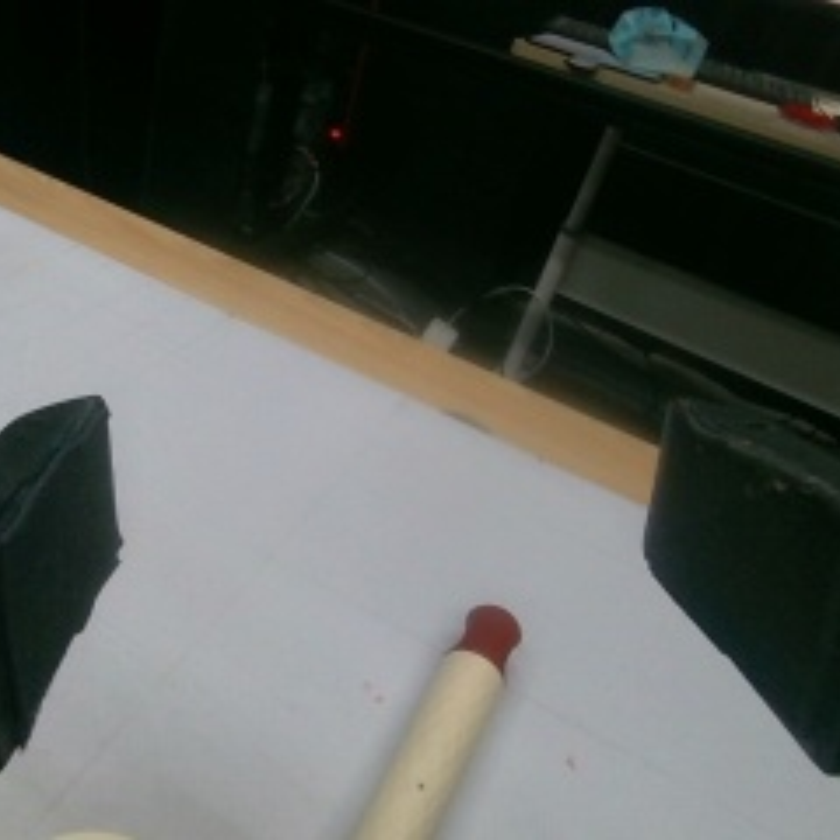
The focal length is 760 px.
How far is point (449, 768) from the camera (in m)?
0.236
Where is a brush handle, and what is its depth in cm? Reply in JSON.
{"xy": [442, 726], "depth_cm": 24.5}
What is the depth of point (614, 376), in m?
1.887
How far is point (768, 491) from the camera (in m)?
0.078
